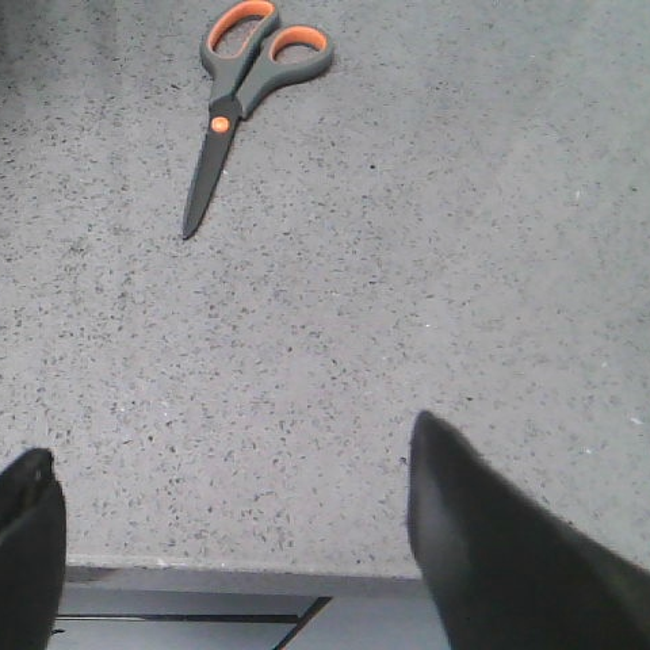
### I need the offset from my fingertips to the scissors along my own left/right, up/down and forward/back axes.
Right: 0.7cm, up: 6.2cm, forward: 31.9cm.

